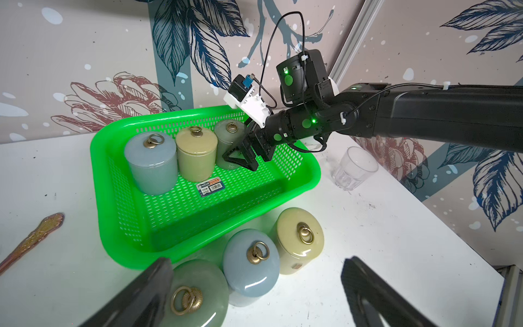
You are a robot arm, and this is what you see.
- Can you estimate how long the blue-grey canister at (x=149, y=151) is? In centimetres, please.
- close to 11.1 centimetres
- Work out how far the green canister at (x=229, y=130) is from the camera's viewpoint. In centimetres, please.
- I'd estimate 39.1 centimetres.
